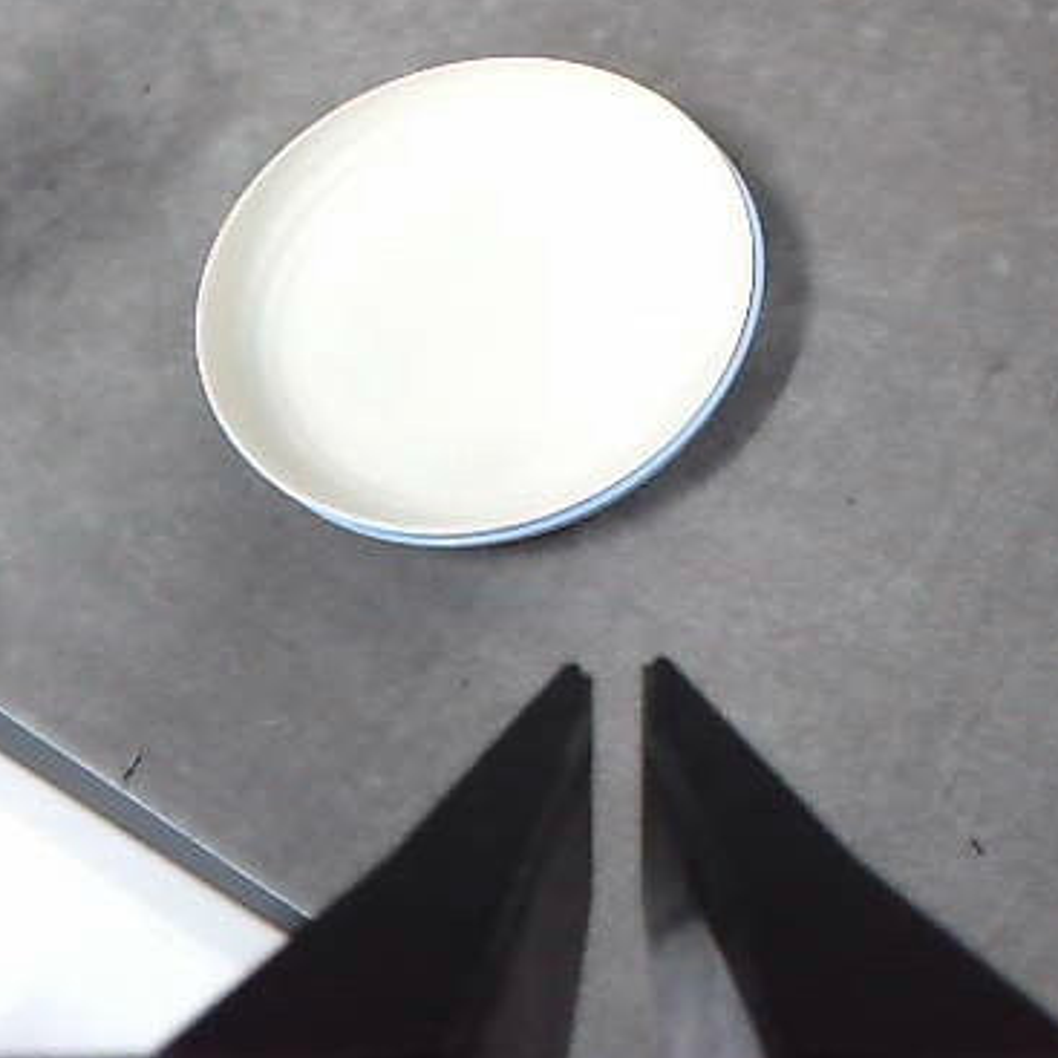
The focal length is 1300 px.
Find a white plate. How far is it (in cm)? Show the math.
Location: (482, 289)
Opposite edges: (288, 491), (671, 107)
Span in pixels = sqrt((671 - 288)**2 + (491 - 107)**2) = 542 px
True span ~ 19.6 cm
Depth = focal length * true span / span in pixels = 1300 * 19.6 / 542 = 47.0 cm
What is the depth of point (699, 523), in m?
0.425
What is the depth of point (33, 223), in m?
0.575
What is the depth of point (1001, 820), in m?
0.361
